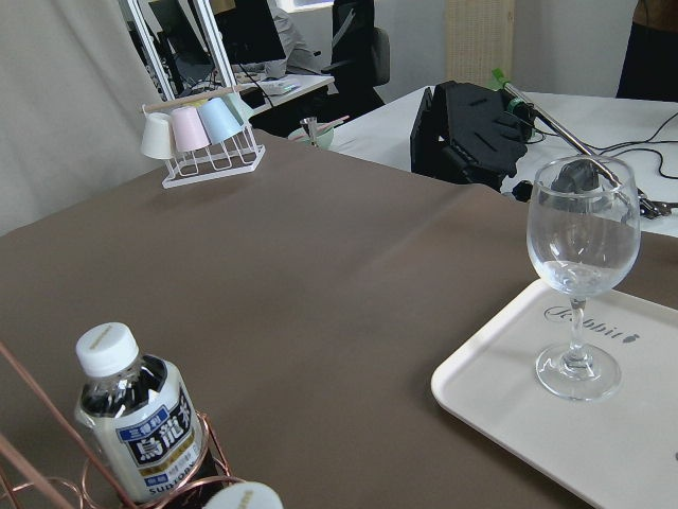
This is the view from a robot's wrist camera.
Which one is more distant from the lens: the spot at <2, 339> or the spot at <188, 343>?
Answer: The spot at <2, 339>.
